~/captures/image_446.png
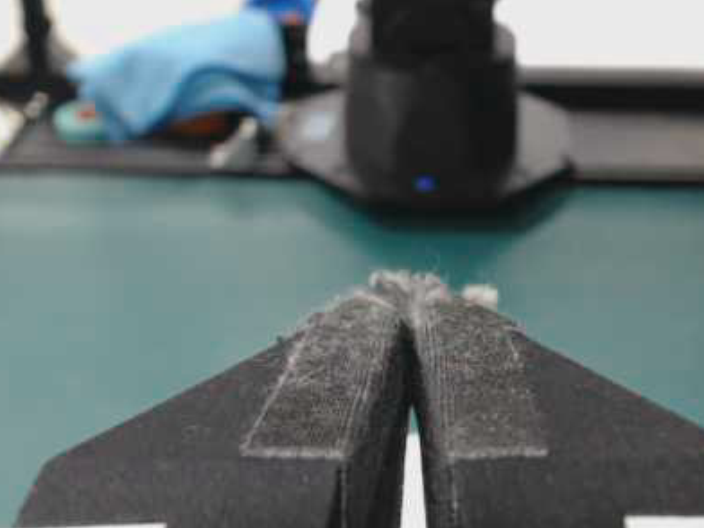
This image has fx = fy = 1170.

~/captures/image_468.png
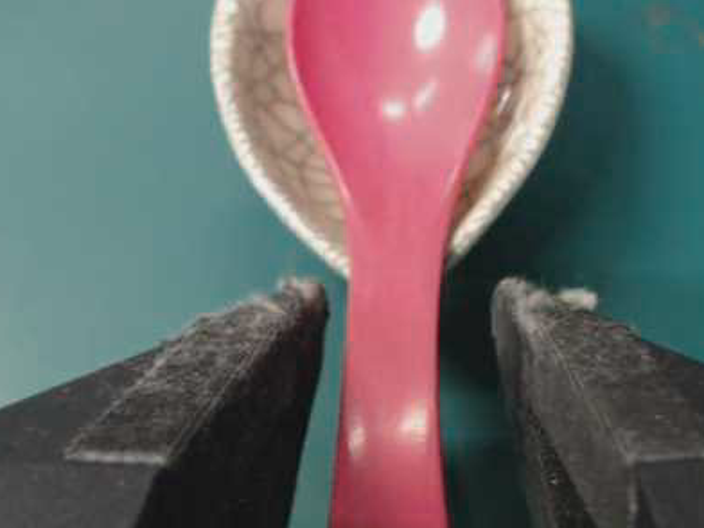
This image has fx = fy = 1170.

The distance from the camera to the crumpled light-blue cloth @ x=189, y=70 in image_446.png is 86.4 centimetres.
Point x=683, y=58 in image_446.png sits 96.2 centimetres from the camera.
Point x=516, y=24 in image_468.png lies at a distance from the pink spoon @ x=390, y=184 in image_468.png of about 4.4 centimetres.
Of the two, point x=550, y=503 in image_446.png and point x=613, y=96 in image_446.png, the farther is point x=613, y=96 in image_446.png.
